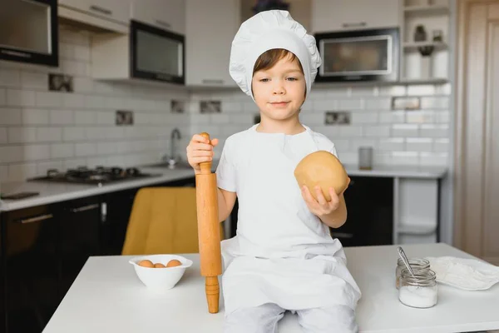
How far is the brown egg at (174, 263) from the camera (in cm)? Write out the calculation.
Endpoints: (166, 265), (181, 263)
Actual size ≈ 4.1 cm
Size in the image = √((181 − 166)² + (265 − 263)²) = 15 px
Focal length ≈ 530 px
Depth = focal length × actual size ÷ size in the image = 530 × 4.1 ÷ 15 = 144.9 cm
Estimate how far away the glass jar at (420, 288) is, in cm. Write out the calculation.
Endpoints: (398, 288), (437, 288)
Actual size ≈ 8.8 cm
Size in the image = 437 − 398 = 39 px
Depth = focal length × actual size ÷ size in the image = 530 × 8.8 ÷ 39 = 119.6 cm
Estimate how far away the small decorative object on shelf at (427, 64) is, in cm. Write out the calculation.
Endpoints: (425, 45), (429, 79)
Actual size ≈ 25.8 cm
Size in the image = √((429 − 425)² + (79 − 45)²) = 34 px
Depth = focal length × actual size ÷ size in the image = 530 × 25.8 ÷ 34 = 402.2 cm
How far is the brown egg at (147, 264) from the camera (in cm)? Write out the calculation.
Endpoints: (138, 262), (154, 264)
Actual size ≈ 4.1 cm
Size in the image = √((154 − 138)² + (264 − 262)²) = 16 px
Depth = focal length × actual size ÷ size in the image = 530 × 4.1 ÷ 16 = 135.8 cm
